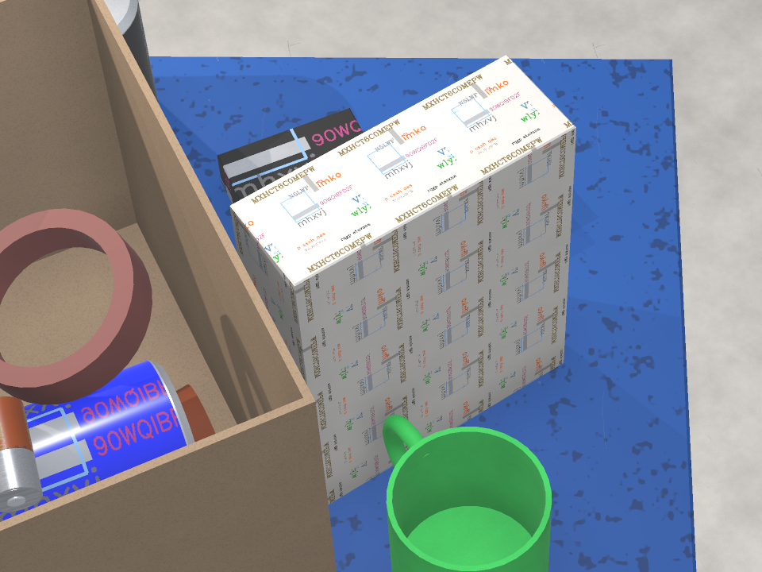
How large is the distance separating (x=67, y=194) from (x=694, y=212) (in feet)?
4.043

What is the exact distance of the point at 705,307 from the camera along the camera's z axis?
2.277 meters

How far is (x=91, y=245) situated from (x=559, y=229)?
0.243 metres

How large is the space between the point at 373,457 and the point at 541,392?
0.365 ft

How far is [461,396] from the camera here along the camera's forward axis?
3.850ft

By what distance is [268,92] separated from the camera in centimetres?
134.5

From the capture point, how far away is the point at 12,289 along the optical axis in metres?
1.261

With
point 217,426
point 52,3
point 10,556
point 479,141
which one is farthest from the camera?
point 217,426

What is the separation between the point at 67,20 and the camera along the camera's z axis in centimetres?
113.0

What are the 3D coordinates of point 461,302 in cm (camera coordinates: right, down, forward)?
(4.2, 0.8, 109.9)

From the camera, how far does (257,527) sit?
1.014m

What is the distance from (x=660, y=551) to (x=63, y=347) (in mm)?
365

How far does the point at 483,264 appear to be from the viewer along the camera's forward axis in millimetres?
1086

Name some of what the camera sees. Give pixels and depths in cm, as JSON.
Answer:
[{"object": "mug", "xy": [465, 501], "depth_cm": 115.9}]

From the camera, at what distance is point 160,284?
4.129 feet

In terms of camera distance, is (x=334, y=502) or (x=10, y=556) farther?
(x=334, y=502)

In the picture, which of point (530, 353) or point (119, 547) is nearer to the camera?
point (119, 547)

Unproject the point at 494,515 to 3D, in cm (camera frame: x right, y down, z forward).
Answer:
(6.2, 12.6, 115.8)
